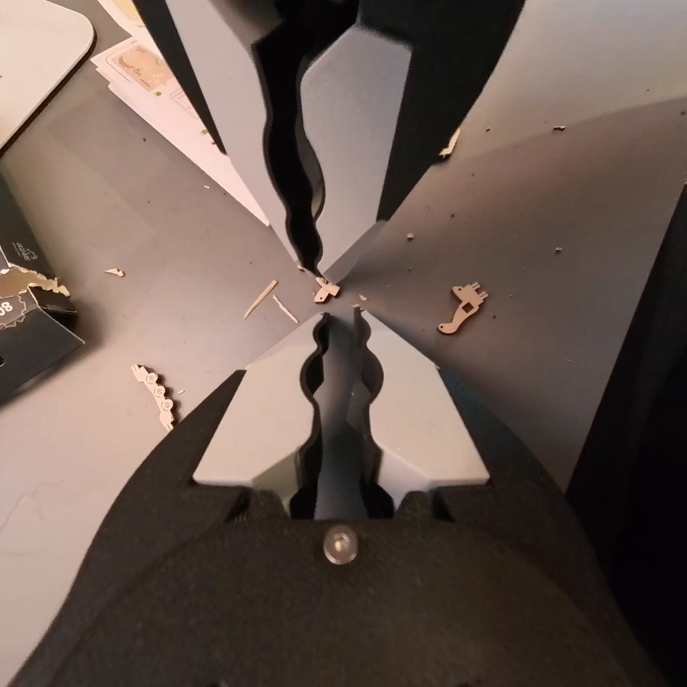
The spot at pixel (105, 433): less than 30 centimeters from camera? yes
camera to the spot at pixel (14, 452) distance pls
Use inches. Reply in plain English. Seen from the camera, the spot at pixel (14, 452) lies at a depth of 5.9 inches.
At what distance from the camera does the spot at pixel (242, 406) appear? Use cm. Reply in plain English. From where the picture was taken, the spot at pixel (242, 406) is about 8.1 centimeters away.
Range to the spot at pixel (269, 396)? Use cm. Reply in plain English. The spot at pixel (269, 396) is at a depth of 8.4 centimeters.
